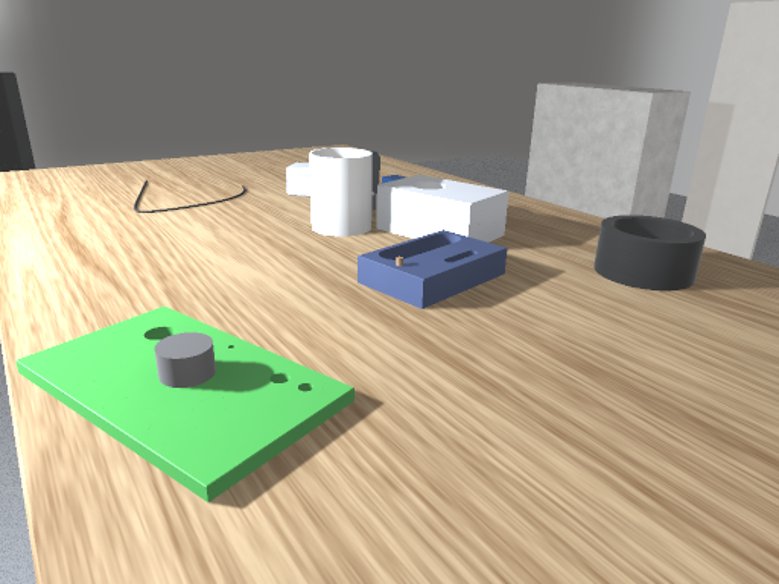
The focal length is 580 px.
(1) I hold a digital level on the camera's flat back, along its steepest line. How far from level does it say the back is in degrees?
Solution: 67°
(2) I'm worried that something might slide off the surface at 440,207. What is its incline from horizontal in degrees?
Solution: 89°
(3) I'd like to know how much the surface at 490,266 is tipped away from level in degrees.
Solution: 90°
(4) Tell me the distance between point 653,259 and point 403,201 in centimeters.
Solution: 28.0 centimetres
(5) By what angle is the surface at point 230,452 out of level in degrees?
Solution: 0°
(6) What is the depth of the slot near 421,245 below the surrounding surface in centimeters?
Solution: 1.6 centimetres
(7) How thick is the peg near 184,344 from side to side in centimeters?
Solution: 3.6 centimetres
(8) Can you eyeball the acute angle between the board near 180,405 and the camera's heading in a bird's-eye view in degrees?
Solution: 54°
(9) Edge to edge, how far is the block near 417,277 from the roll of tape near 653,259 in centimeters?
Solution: 9.8 centimetres
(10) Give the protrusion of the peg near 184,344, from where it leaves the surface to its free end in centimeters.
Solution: 2.1 centimetres
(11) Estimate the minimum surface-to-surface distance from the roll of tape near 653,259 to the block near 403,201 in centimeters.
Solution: 12.2 centimetres
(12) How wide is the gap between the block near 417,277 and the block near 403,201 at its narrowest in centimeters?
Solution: 2.3 centimetres
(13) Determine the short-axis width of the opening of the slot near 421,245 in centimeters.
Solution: 3.1 centimetres
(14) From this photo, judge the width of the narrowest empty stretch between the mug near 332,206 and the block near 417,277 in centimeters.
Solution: 11.3 centimetres
